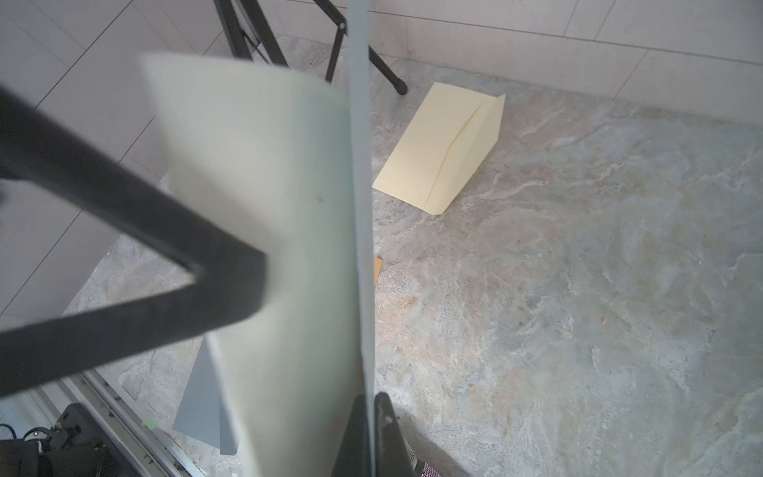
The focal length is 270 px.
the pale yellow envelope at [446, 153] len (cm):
22
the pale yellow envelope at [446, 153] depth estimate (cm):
43
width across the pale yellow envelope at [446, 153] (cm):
14
